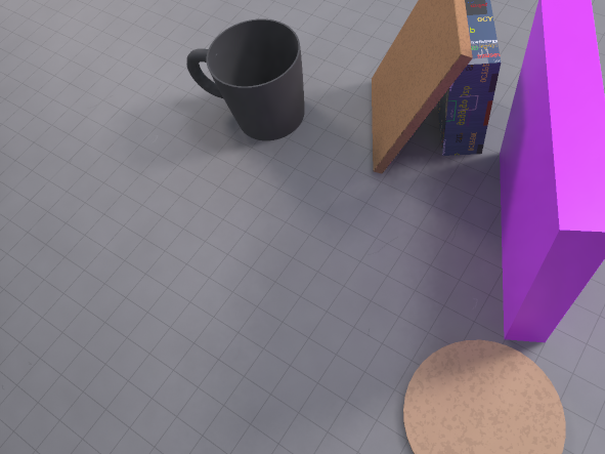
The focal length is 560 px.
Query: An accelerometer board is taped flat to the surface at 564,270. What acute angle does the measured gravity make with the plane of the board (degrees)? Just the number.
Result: 0
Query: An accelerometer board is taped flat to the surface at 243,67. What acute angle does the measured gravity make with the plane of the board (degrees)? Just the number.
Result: 6
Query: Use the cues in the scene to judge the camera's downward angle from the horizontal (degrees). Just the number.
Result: 59
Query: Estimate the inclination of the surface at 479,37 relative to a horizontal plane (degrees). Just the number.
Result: 0
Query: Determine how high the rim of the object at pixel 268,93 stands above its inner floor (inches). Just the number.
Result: 2.5
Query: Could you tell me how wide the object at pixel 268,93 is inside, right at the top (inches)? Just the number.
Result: 2.7
